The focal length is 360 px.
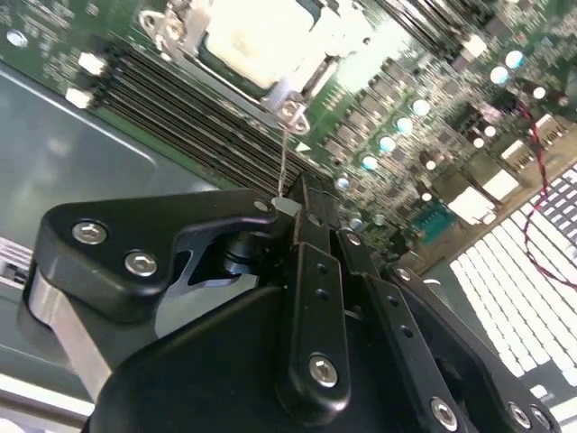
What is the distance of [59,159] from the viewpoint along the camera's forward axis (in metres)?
0.206

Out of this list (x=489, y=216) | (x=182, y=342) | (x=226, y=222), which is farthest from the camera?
(x=489, y=216)

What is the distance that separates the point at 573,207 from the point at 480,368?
12.9 cm

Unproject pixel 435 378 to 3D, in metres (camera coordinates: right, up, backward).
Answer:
(0.030, -0.033, -0.072)

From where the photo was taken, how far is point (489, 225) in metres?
0.204

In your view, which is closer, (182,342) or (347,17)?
(182,342)

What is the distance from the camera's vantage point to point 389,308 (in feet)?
0.287

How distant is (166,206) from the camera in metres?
0.089

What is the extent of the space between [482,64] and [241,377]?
7.85 inches

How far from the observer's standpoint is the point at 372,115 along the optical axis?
201 mm

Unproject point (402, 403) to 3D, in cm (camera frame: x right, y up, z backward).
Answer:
(2.1, -3.5, -6.6)

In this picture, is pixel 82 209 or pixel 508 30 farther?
pixel 508 30

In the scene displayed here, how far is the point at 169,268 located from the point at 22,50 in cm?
18.6

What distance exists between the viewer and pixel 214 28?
171mm

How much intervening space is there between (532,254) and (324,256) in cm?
13.6

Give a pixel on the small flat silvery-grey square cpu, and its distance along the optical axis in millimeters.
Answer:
(248, 37), 173 millimeters

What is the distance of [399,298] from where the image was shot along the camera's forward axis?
96 millimetres

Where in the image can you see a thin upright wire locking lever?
(284, 153)

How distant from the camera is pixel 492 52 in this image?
184mm
